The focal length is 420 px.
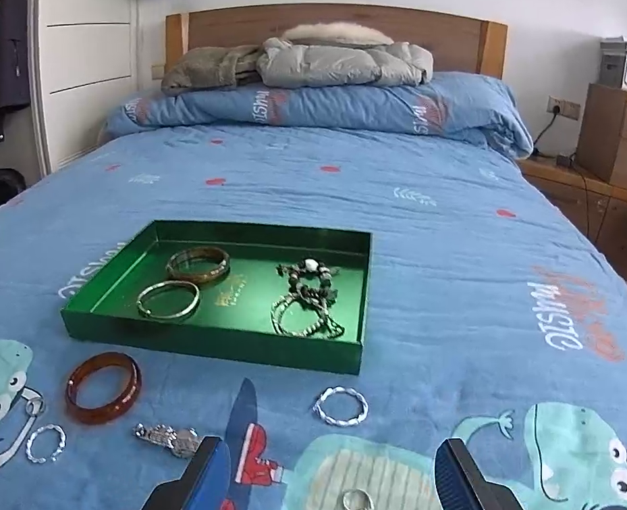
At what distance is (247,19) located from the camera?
67.90 inches

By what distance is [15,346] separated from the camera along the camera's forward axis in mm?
364

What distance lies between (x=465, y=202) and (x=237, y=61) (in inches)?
41.71

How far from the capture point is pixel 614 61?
136.4 cm

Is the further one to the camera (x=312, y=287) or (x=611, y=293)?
(x=611, y=293)

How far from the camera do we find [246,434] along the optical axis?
281mm

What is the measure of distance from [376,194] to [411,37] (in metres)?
1.27

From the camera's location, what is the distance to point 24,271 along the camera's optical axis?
50.9 centimetres

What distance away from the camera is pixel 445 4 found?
158.7 cm

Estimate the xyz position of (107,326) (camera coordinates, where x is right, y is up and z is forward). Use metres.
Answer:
(-0.197, -0.061, 0.359)

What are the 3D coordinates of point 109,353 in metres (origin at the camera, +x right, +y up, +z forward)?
(-0.189, -0.083, 0.343)

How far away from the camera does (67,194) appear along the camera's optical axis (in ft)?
2.70

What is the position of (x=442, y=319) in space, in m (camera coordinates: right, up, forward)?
(0.134, -0.064, 0.416)

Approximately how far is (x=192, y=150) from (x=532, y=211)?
87.5 centimetres

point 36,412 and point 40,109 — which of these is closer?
point 36,412

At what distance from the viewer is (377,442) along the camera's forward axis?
27.6cm

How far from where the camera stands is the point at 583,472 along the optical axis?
23.7 cm

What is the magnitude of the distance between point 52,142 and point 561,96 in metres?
2.26

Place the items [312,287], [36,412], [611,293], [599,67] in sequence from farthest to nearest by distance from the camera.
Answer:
[599,67] → [611,293] → [312,287] → [36,412]

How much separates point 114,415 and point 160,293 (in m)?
0.18

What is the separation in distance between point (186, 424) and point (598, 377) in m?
0.39

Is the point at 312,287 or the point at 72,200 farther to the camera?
the point at 72,200

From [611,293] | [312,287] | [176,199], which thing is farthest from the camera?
[176,199]
